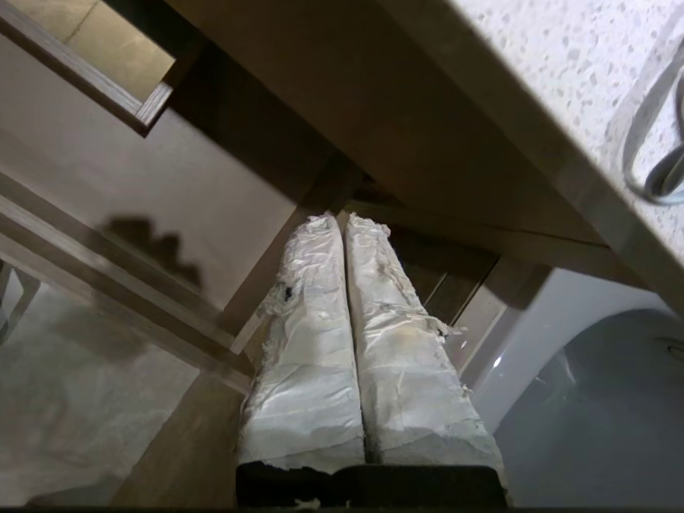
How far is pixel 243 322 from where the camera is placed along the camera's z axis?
0.596 metres

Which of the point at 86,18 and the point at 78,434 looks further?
the point at 78,434

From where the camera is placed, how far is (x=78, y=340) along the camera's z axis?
83.9cm

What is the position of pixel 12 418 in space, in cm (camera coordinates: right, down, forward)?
(-58.8, 29.0, 80.9)

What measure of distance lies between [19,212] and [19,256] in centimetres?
10.8

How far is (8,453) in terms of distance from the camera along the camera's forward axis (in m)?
0.814

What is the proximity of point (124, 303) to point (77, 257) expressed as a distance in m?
0.083

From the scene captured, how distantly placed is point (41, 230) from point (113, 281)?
0.307 ft

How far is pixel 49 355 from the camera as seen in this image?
822mm

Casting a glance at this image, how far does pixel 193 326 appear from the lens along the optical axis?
0.548m

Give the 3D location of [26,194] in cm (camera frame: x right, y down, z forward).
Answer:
(-35.6, -7.0, 51.7)

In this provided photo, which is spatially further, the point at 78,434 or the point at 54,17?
the point at 78,434

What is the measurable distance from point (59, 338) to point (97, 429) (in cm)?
19.3

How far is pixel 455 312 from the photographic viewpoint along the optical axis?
47.4 cm

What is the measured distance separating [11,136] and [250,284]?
0.321 metres

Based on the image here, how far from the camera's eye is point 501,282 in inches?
18.47

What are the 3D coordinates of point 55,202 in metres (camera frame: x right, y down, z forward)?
(-0.325, -0.062, 0.524)

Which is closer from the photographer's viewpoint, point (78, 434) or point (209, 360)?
point (209, 360)

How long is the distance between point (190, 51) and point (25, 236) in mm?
273

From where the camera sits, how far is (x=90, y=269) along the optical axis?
0.498 metres

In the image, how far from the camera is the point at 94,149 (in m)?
0.531
